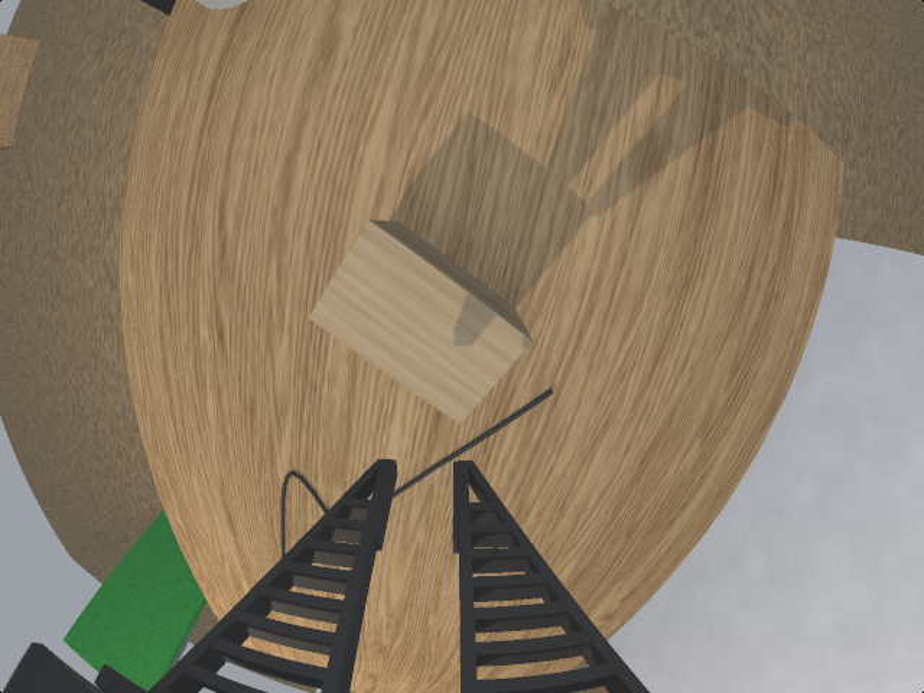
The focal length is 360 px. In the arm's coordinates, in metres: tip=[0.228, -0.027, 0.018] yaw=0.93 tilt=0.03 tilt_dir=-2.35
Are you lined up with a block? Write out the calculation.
Block: pixel (420, 318)
Where the gripper would land: (443, 363)
Offset right in the picture ~ -0.004 m
Offset up in the picture ~ 0.039 m
Picture right, in the arm's axes = (cos(yaw), sin(yaw)) = (cos(0.93), sin(0.93)) = (0.598, 0.802)
Picture up, in the arm's axes = (-sin(yaw), cos(yaw)) = (-0.802, 0.598)
Move = offset right * picture right + offset up * picture up = -0.004 * (0.598, 0.802) + 0.039 * (-0.802, 0.598) = (-0.034, 0.020) m
Goal = tip + move = (0.228, -0.027) + (-0.034, 0.020) = (0.194, -0.007) m
Distance to move = sqrt((-0.034)**2 + 0.020**2) = 0.039 m
Lined up (within 0.02 m)? 0.039 >= 0.02, so no
